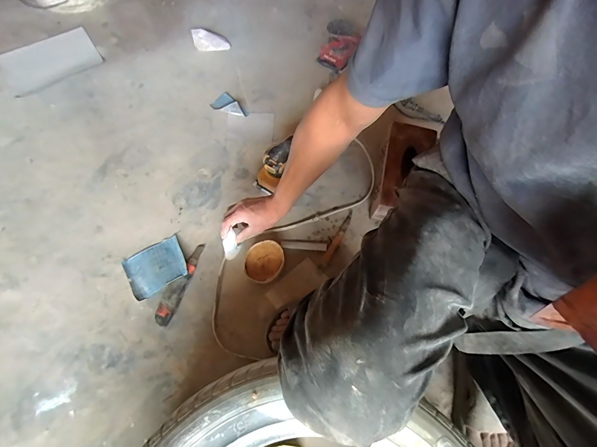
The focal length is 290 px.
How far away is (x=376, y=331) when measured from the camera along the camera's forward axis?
21.2 centimetres

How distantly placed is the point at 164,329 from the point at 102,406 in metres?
0.176

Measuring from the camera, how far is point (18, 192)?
0.790m

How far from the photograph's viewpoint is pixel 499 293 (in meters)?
0.351

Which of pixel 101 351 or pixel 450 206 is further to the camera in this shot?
pixel 101 351

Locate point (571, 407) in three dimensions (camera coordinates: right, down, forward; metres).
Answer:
(0.288, 0.194, 0.310)

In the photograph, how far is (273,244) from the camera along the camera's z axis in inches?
28.07

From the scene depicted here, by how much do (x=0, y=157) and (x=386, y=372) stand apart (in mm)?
1132

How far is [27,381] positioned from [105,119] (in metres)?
0.685

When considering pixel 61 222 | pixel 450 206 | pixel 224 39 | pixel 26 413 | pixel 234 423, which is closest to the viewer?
pixel 450 206

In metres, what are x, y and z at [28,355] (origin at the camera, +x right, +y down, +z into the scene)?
(-0.571, 0.280, 0.623)

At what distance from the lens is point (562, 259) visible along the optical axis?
0.276 m

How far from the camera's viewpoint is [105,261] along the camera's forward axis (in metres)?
0.704

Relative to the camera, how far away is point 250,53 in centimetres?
103.7

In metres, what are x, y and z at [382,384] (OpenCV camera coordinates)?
(0.057, 0.108, 0.198)

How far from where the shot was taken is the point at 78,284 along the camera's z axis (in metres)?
0.682

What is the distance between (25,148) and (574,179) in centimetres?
118.3

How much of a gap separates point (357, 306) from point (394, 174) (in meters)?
0.557

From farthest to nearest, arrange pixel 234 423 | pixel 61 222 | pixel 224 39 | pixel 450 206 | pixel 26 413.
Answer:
pixel 224 39, pixel 61 222, pixel 26 413, pixel 234 423, pixel 450 206

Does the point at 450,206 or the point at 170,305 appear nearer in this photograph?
the point at 450,206

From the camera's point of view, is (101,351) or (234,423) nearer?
(234,423)

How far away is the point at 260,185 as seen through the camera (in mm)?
777

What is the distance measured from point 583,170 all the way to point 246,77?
3.143 ft
